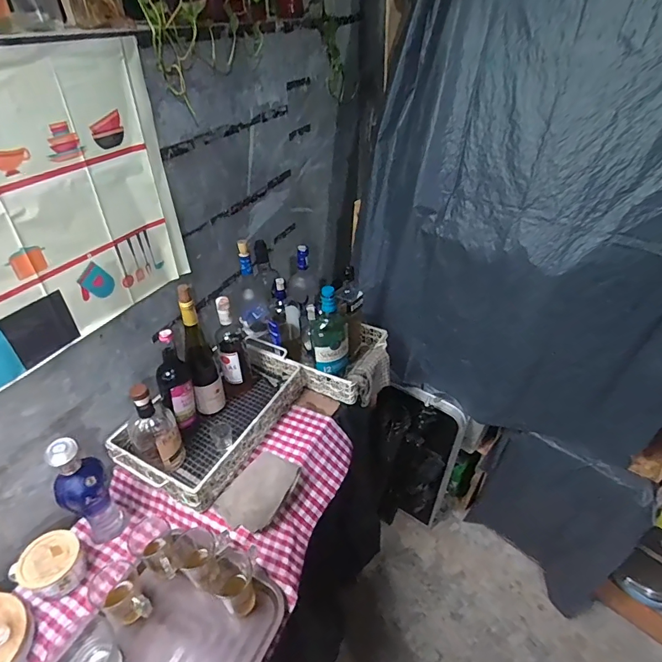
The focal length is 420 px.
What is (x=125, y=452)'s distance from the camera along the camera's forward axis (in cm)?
86.6

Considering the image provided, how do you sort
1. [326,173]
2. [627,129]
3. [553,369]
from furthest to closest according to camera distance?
[326,173], [553,369], [627,129]

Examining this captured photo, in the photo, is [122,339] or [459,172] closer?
[122,339]

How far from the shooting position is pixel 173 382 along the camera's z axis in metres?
0.88

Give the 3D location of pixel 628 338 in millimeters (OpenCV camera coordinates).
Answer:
(638, 16, 897)

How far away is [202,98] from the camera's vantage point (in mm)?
843

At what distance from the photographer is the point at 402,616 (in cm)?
129.8

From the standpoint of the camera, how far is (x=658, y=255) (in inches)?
28.44

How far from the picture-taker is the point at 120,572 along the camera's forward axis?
31.08 inches

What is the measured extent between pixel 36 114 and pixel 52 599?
2.652ft

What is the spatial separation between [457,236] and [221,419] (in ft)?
2.37

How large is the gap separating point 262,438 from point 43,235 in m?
0.59

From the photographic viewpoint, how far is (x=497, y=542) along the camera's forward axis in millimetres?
1473

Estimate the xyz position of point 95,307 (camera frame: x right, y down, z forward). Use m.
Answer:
(-0.435, -0.043, 0.773)

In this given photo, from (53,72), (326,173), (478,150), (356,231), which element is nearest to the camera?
(53,72)

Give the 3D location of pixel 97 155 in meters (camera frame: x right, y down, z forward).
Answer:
(-0.388, -0.291, 0.694)

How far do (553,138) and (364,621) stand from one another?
4.545 ft

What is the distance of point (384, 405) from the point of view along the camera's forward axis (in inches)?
50.62

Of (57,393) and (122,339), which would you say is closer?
(57,393)

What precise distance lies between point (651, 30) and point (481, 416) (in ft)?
3.05

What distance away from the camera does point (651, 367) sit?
3.063 feet

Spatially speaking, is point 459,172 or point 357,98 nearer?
point 459,172

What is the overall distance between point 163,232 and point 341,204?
0.83 m
